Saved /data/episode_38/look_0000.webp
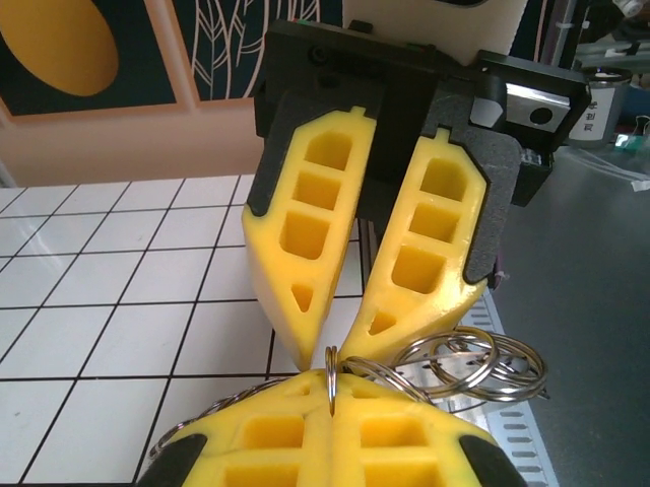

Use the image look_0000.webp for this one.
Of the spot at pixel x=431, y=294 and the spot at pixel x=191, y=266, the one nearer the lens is the spot at pixel x=431, y=294.
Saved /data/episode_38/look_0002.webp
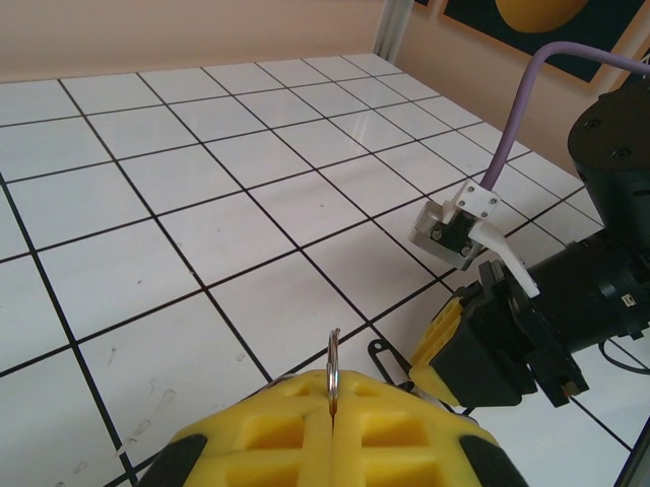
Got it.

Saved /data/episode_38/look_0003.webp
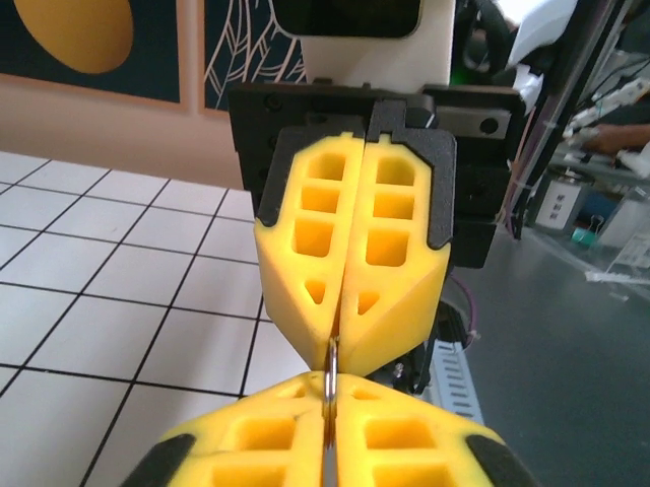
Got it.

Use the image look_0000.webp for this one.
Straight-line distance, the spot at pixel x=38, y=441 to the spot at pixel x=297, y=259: 40.8 centimeters.
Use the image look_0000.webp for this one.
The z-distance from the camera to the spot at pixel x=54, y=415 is 38.2 centimeters.
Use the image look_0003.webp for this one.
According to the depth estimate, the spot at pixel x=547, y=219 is 72.3 centimeters from the camera.
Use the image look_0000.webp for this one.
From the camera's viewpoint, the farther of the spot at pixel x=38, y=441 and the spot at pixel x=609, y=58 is the spot at pixel x=609, y=58.
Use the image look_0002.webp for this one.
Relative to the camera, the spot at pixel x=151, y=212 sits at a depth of 38.5 centimeters.
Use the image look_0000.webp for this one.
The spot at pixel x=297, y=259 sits 9.5 centimeters from the camera.
